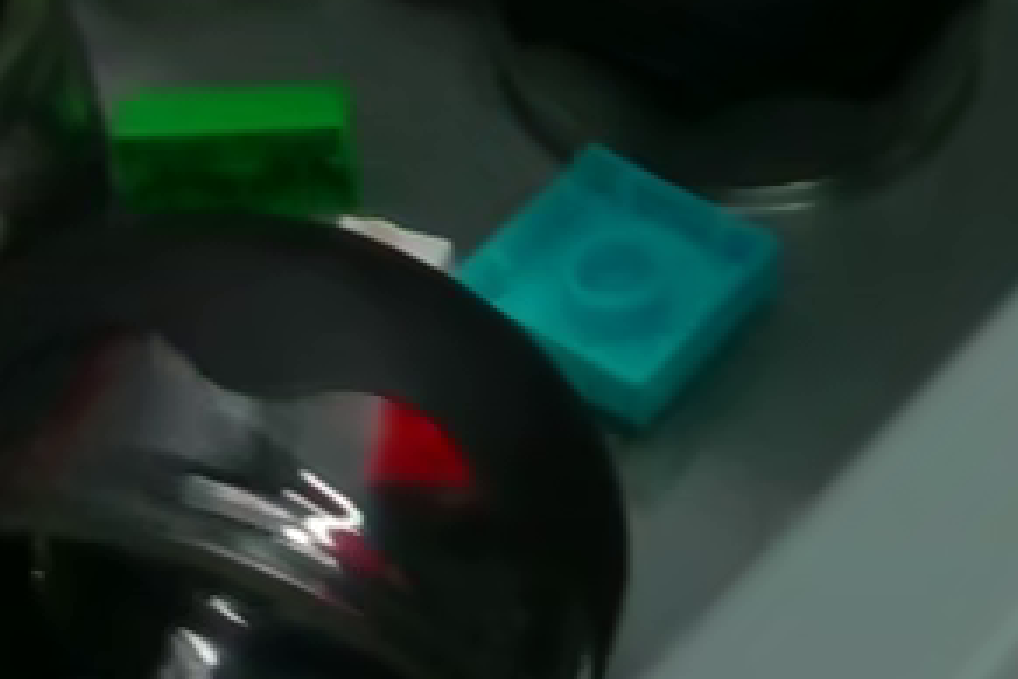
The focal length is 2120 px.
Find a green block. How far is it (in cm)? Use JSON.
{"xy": [229, 141], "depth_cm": 29.4}
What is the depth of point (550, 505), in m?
0.204
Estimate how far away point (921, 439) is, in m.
0.085
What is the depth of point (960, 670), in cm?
7.9
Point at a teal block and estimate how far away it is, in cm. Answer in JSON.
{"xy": [617, 281], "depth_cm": 28.3}
